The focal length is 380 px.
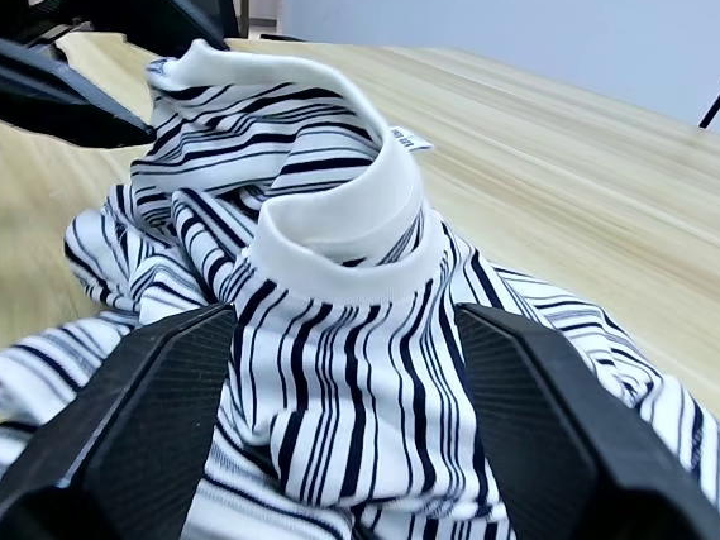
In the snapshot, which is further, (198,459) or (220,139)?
(220,139)

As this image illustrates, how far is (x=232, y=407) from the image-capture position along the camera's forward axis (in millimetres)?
117

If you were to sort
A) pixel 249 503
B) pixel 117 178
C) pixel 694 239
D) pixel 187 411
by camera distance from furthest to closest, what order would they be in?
pixel 694 239
pixel 117 178
pixel 249 503
pixel 187 411

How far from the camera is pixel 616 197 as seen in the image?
0.366m

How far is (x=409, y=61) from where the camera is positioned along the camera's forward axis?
0.760m

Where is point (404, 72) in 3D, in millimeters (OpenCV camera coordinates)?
(74, -333, 670)

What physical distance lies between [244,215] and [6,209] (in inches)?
6.32

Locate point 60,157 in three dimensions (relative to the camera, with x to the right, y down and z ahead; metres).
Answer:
(-0.201, -0.075, 0.257)

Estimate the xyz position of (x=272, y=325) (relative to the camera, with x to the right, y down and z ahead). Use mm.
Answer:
(-28, 18, 122)

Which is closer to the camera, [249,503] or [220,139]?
[249,503]

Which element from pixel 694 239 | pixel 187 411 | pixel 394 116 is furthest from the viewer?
pixel 394 116

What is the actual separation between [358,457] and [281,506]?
2.4 cm

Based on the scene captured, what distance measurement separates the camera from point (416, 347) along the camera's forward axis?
132 millimetres

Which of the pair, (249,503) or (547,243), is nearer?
(249,503)

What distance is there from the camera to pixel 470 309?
89 millimetres

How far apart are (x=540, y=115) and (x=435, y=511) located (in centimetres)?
62.0

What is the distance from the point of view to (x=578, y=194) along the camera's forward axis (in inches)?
14.18

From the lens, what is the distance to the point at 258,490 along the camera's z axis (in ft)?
0.334

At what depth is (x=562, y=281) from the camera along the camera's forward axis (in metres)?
0.237

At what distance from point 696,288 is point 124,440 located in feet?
1.063

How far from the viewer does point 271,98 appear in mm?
139

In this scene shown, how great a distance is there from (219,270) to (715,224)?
436 mm

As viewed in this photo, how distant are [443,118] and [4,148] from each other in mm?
428
